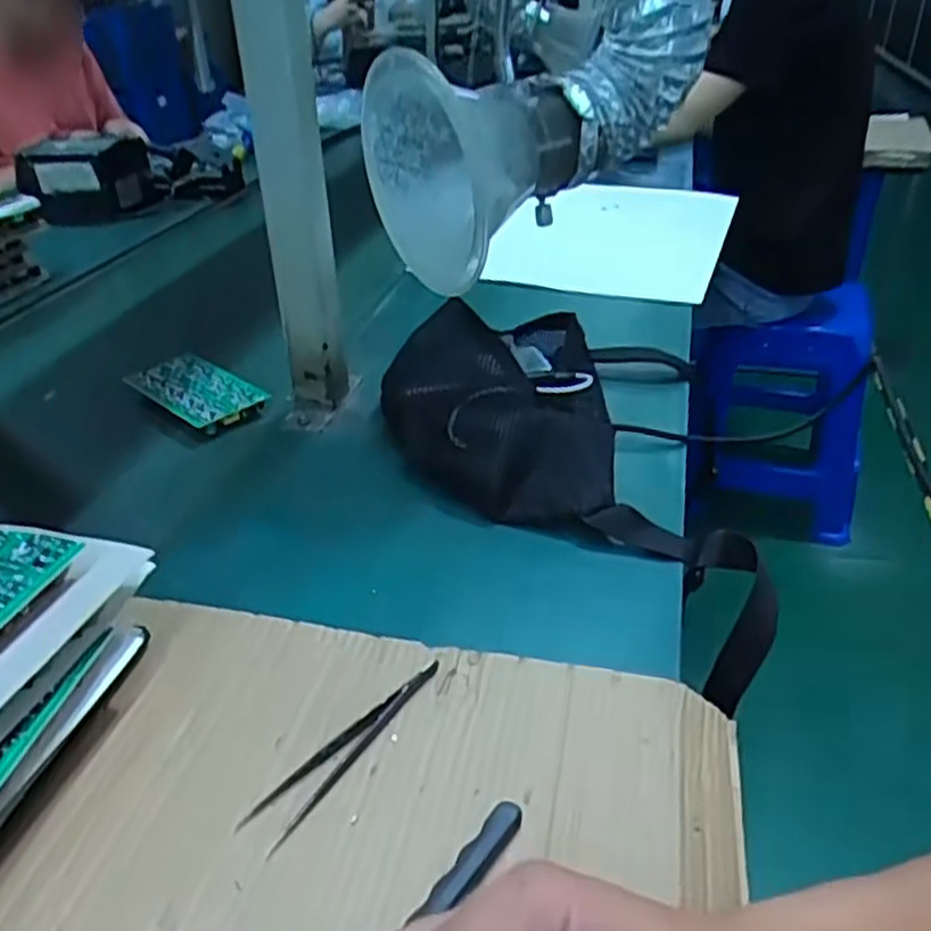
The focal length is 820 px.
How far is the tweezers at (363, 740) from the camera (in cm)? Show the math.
Edge pixels: (439, 665), (269, 852)
Physical span parallel to the image plane ≈ 12.9 cm
Apparent span = √((439 - 269)² + (852 - 665)²) = 253 px
Depth = focal length · physical span / apparent span = 820 · 12.9 / 253 = 41.8 cm
